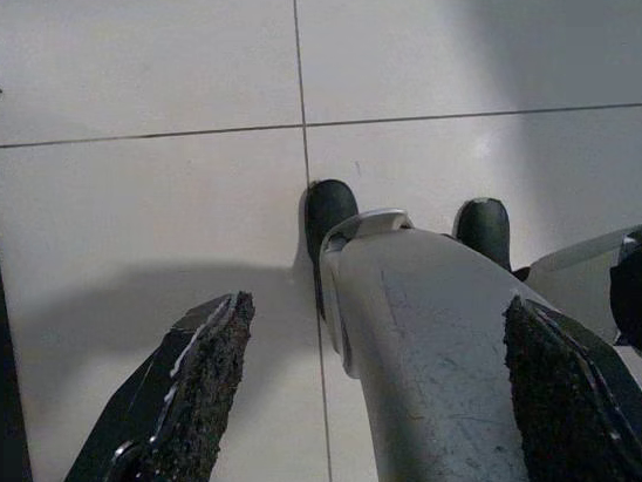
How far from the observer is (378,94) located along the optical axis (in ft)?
1.944

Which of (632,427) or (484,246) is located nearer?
(632,427)

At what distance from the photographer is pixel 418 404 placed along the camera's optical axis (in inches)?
4.52

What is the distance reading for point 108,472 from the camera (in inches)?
2.57

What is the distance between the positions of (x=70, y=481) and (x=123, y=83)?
1.887 ft

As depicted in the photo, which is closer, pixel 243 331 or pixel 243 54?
pixel 243 331

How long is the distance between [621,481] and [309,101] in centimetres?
55.6

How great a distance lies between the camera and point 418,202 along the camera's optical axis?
0.613 m

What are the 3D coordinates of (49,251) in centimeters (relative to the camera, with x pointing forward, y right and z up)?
(56.8, -32.9, -1.3)

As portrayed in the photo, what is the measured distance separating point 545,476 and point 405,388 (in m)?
0.038

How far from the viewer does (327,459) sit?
25.71 inches

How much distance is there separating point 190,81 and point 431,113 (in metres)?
0.300

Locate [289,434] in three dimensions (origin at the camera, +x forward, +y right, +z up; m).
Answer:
(0.638, -0.042, -0.257)

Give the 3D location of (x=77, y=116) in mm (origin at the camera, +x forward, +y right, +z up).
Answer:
(556, -289, 148)

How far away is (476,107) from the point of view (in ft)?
2.003

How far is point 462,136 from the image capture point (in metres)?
0.612

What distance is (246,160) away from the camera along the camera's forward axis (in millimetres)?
582

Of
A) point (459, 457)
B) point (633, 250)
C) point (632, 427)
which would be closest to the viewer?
point (632, 427)

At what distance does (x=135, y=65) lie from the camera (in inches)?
21.92

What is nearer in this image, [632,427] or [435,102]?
[632,427]

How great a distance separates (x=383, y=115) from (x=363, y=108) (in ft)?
0.087

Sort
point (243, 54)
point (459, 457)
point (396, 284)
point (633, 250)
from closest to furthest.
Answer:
point (459, 457)
point (396, 284)
point (633, 250)
point (243, 54)

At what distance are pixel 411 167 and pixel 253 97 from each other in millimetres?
215
